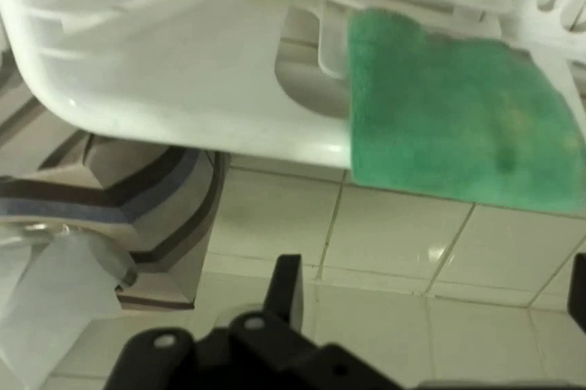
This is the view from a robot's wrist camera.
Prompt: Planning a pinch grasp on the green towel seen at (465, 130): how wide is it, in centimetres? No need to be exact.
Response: 11cm

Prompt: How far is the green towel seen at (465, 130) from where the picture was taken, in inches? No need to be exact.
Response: 8in

